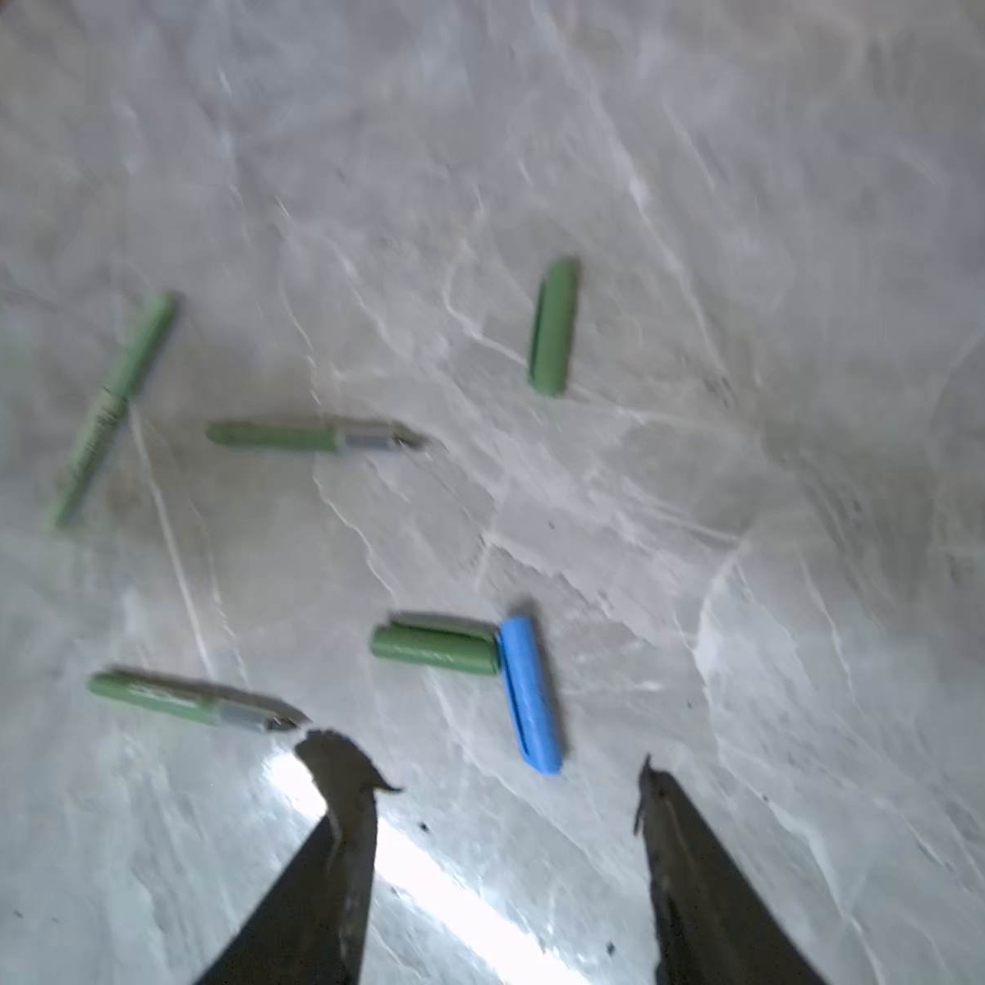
Prompt: Is it wrong to say that the blue cap at 531,682 sits left of the pale green pen at 116,400 from the camera's point of view?
Response: yes

Prompt: After mirroring the image left-to-right, would the dark green cap at 437,649 sit to the right or left of the pale green pen at 116,400?
Response: left

